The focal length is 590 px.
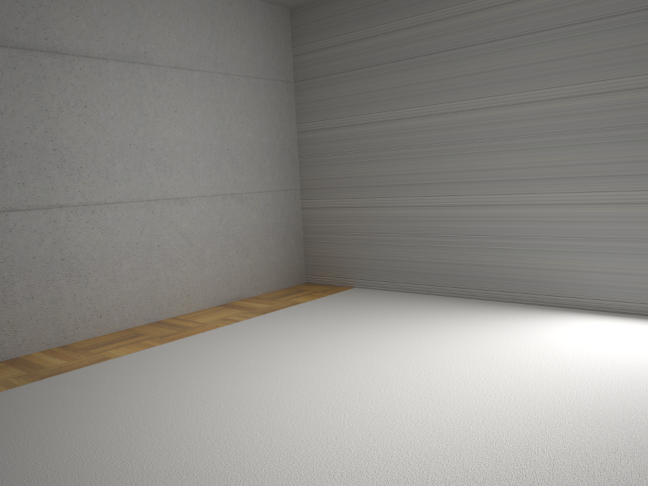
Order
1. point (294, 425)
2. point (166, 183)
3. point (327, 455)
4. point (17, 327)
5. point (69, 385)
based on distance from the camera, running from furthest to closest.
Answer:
point (166, 183)
point (17, 327)
point (69, 385)
point (294, 425)
point (327, 455)

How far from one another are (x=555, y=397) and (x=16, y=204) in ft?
12.7

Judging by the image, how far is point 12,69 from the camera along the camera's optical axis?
14.2 ft

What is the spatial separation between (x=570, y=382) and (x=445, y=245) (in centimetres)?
244

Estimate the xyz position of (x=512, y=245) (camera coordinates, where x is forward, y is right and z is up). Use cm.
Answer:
(518, 165, -2)

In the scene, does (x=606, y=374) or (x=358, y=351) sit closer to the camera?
(x=606, y=374)

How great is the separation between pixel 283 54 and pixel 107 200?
270cm

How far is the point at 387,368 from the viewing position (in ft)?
12.2

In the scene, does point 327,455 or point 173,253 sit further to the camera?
point 173,253

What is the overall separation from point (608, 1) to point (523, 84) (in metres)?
0.88

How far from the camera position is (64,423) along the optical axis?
3160 millimetres

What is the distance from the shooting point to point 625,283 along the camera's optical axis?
4.63 meters

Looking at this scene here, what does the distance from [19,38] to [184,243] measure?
2.20 metres

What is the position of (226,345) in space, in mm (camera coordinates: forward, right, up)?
(4444, -725, -758)

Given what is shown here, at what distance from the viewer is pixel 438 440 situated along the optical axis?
271 cm

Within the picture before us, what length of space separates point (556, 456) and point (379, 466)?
73cm

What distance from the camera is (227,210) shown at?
19.5 ft

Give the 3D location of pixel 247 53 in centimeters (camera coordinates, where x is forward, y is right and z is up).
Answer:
(607, -81, 199)

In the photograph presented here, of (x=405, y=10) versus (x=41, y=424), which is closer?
(x=41, y=424)

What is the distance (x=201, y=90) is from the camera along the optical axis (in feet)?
18.5

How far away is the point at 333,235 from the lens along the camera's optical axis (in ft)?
21.3

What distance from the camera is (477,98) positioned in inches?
205

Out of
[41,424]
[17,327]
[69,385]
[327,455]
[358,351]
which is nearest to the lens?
[327,455]
